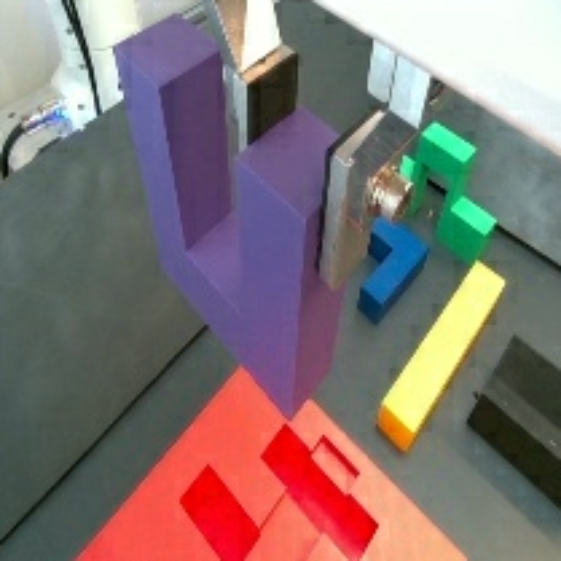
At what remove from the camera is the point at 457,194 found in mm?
541

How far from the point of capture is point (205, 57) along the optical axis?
179mm

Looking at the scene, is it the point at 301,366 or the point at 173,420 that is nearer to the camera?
the point at 301,366

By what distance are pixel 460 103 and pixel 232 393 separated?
0.458 metres

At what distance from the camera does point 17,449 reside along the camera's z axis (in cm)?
38.1

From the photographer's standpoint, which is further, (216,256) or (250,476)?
(250,476)

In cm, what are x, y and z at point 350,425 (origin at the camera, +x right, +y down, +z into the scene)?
(7.4, 11.5, 44.0)

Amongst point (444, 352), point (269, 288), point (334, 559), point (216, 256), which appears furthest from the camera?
point (444, 352)

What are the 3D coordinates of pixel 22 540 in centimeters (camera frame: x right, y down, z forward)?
(-24.1, 18.3, 37.7)

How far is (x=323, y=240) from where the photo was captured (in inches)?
5.63

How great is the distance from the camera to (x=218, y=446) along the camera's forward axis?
1.213ft

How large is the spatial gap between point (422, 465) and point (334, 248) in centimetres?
33.9

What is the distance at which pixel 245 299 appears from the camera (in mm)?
189

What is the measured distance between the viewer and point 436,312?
0.516 metres

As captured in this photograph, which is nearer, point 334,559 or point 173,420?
point 334,559

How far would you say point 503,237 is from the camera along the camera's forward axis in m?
0.582

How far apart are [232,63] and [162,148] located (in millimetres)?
60

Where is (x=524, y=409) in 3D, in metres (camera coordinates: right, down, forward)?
(0.259, 0.103, 0.442)

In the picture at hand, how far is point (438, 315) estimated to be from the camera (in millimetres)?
513

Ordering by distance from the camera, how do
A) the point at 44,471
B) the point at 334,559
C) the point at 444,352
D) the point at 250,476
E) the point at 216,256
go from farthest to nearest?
the point at 444,352
the point at 44,471
the point at 250,476
the point at 334,559
the point at 216,256

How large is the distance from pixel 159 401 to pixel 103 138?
21.6 centimetres

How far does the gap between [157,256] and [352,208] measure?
0.370m

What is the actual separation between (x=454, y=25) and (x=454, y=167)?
489mm
